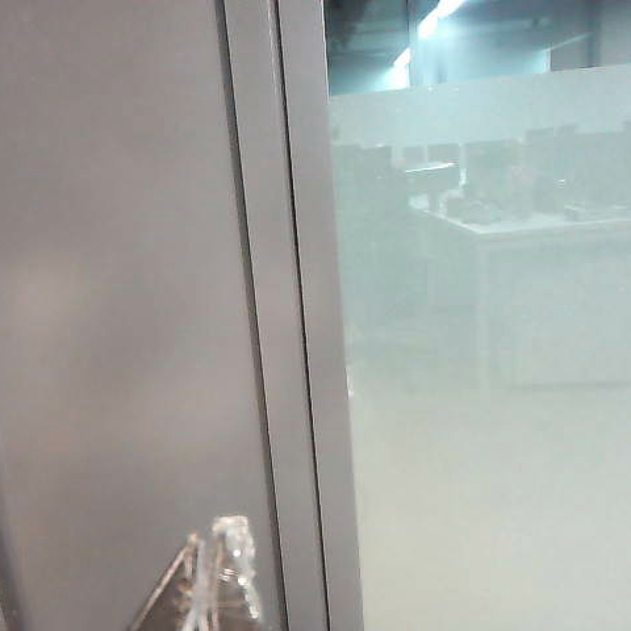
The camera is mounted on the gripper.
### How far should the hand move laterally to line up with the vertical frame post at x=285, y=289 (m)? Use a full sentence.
Laterally, the vertical frame post at x=285, y=289 lies away from the gripper tips by 0.015 m to the right.

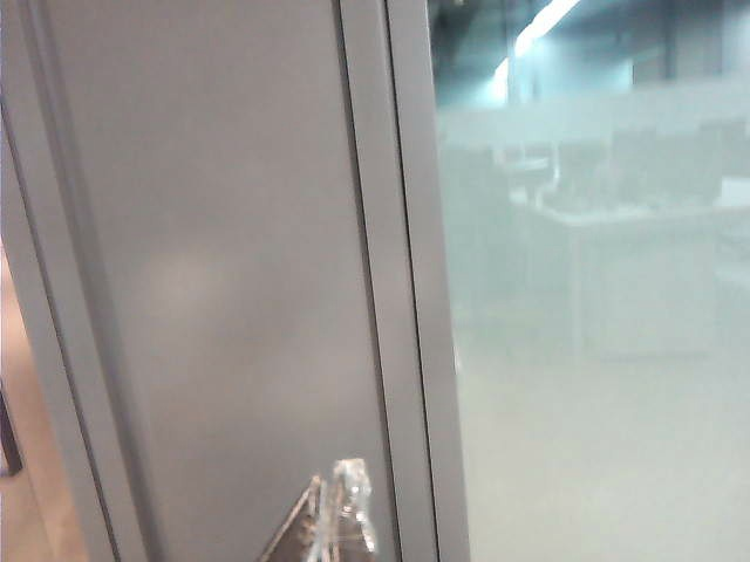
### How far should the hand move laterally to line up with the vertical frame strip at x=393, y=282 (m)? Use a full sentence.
Laterally, the vertical frame strip at x=393, y=282 lies away from the gripper tips by 0.012 m to the right.

